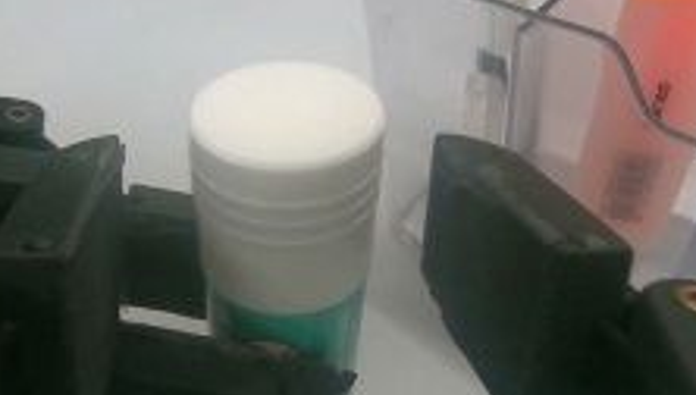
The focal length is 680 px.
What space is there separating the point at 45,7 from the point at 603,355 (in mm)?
358

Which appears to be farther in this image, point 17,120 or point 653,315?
point 17,120

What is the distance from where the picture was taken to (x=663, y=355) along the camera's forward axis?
6.9cm

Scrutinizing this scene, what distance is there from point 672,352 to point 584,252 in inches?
0.48

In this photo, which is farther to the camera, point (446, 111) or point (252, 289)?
point (446, 111)

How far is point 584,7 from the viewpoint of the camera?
0.153m

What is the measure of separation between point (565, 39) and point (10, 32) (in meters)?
0.309

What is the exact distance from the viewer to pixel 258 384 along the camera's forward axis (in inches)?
3.73

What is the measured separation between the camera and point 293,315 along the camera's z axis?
0.322 feet

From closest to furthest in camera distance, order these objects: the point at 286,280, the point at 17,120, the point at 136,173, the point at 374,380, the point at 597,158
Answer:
the point at 286,280
the point at 17,120
the point at 597,158
the point at 374,380
the point at 136,173

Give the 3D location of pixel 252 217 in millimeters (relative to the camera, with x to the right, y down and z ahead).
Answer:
(-13, 3, 89)

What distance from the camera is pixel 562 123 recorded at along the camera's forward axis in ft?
0.480

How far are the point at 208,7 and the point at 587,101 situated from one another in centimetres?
23.7

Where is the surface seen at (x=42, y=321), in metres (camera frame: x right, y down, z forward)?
(-0.031, 0.013, 0.066)

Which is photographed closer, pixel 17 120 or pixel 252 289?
pixel 252 289

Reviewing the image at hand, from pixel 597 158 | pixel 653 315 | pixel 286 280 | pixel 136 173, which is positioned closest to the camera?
pixel 653 315

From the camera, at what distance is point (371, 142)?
89 mm

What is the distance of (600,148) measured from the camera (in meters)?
0.144

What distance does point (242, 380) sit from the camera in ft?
0.309

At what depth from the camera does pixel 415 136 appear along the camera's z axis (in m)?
0.185

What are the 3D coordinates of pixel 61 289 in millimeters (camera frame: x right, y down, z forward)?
(-29, 9, 66)

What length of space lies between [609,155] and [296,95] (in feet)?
0.264

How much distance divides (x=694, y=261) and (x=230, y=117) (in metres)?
0.102
